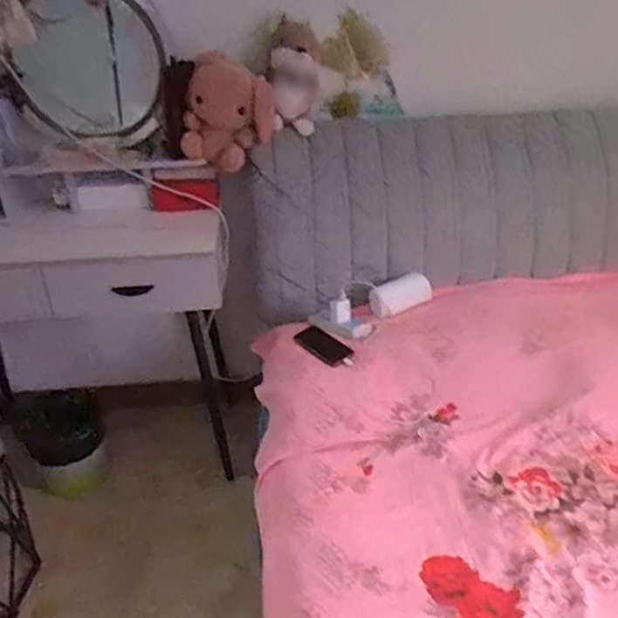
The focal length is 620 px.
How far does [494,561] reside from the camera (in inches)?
43.10

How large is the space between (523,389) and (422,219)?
20.55 inches

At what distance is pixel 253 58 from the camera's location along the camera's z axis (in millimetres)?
1325

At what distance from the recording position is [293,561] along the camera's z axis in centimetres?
109.7

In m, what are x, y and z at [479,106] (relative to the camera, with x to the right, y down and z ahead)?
(0.467, -0.555, 1.687)

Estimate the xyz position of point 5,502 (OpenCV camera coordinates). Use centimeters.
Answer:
(-76.6, 48.8, 155.6)

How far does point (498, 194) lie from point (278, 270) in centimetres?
62.7

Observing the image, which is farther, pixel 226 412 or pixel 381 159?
pixel 226 412

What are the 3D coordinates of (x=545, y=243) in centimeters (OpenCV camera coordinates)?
(62.9, -17.3, 163.6)

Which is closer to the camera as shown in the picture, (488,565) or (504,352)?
(488,565)

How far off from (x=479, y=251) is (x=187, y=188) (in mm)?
779

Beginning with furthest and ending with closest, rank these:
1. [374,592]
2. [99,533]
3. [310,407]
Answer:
1. [99,533]
2. [310,407]
3. [374,592]

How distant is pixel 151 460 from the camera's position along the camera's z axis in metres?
1.715

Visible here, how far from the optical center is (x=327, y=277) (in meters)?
1.596

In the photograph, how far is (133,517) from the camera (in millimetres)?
1599

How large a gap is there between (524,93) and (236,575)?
1464 millimetres

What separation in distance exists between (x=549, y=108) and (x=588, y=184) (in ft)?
0.785

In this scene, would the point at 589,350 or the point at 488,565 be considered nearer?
the point at 488,565

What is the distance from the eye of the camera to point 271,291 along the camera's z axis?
5.651 feet

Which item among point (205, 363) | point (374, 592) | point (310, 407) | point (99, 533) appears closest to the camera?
point (374, 592)

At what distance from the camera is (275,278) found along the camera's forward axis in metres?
1.722

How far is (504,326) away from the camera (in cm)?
151.2

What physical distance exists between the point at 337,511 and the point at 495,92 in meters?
1.188
